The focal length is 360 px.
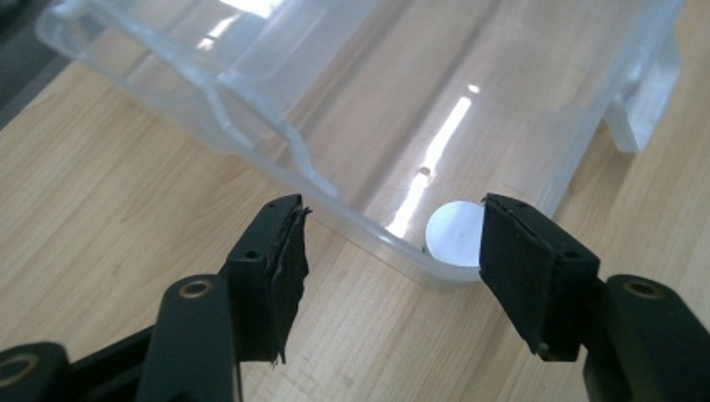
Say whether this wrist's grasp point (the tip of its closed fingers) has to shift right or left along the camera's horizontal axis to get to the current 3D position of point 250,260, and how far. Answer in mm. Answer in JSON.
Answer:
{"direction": "left", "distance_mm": 30}

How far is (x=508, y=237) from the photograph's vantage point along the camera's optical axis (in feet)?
0.29

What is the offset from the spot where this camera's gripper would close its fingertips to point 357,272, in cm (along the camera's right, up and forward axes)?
(-0.8, -4.1, 13.8)

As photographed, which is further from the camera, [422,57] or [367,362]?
[422,57]

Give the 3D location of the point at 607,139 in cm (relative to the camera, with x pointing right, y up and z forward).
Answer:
(18.2, 4.4, 26.1)

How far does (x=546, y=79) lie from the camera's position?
0.28 m

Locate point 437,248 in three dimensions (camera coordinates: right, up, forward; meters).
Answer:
(0.043, -0.024, 0.188)

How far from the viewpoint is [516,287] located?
8.6cm

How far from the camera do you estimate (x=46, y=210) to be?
1.003 ft

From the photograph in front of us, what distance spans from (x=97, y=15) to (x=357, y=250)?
0.38 meters

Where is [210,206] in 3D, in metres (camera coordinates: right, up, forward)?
(-0.114, -0.004, 0.285)

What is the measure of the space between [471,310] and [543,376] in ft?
0.17

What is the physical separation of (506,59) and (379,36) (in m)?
0.11

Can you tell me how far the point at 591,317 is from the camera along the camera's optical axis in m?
0.07

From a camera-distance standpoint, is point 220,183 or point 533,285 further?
point 220,183

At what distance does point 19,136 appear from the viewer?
1.117 ft

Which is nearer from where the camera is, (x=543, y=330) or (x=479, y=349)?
(x=543, y=330)

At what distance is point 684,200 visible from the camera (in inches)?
9.40

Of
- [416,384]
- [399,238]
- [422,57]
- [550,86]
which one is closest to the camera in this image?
[416,384]

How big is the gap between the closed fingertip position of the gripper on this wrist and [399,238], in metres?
0.14

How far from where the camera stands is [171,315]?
0.06 metres

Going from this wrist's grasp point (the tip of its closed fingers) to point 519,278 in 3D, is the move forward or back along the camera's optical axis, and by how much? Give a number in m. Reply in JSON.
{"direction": "back", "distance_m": 0.029}

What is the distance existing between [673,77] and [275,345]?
0.879ft

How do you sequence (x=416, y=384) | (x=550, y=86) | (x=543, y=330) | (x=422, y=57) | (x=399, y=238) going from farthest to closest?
(x=422, y=57) → (x=550, y=86) → (x=399, y=238) → (x=416, y=384) → (x=543, y=330)

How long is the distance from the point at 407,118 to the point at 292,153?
0.316 ft

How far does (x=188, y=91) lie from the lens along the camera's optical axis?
0.33 metres

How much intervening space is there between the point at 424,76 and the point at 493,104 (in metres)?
0.06
